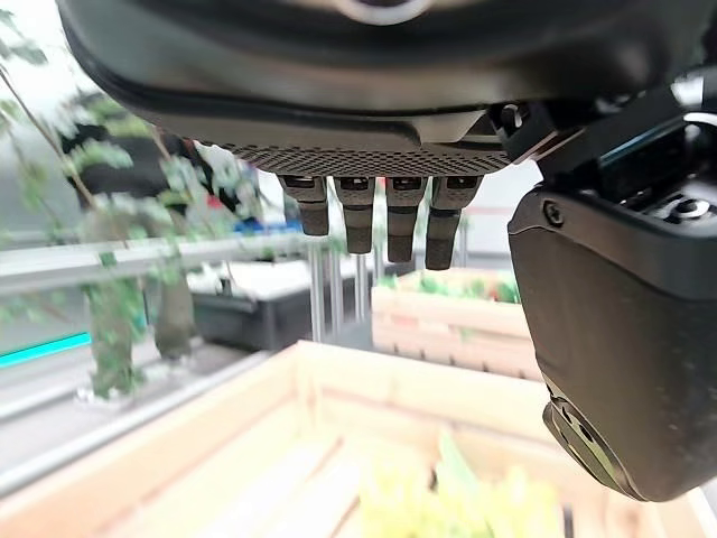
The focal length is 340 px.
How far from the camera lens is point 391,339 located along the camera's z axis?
30.75 inches

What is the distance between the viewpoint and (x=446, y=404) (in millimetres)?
410

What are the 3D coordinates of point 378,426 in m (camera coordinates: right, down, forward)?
(0.003, 0.194, 0.454)

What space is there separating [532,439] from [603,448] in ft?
1.105

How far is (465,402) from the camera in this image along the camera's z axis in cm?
39.9

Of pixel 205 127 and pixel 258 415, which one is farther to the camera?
pixel 258 415

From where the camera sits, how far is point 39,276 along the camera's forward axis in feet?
1.915

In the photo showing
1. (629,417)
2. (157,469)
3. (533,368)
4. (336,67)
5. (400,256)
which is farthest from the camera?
(533,368)

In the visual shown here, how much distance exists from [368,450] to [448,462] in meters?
0.109

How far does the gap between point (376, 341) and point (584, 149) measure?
751 mm

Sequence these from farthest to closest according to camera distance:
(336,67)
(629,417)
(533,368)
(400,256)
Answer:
(533,368)
(400,256)
(629,417)
(336,67)

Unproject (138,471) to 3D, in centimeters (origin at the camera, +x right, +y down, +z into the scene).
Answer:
(-20.2, 16.2, 29.1)

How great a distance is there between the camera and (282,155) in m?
0.076

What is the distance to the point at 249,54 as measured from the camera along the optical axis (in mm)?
47

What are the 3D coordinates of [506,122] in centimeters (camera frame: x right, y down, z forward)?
(2.4, -2.8, 6.2)

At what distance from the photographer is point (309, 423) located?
47.4cm

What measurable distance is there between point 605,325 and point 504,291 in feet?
2.401

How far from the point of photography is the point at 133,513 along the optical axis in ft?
0.938

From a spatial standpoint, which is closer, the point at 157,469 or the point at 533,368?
the point at 157,469

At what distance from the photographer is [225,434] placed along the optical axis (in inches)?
14.37

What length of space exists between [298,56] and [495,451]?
434 millimetres

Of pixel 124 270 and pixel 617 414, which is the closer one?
pixel 617 414

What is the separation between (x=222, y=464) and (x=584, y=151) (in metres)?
0.417
